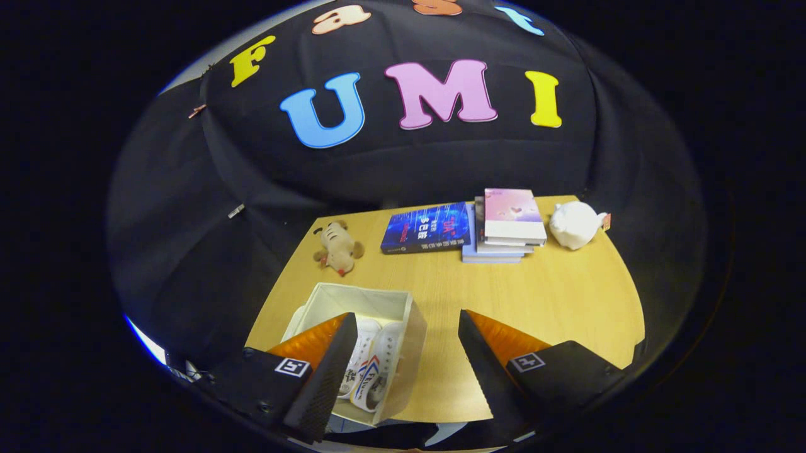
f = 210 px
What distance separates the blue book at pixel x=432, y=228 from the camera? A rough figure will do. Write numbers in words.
five hundred ninety-four millimetres
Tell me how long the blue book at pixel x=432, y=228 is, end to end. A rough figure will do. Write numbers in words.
two hundred sixty millimetres
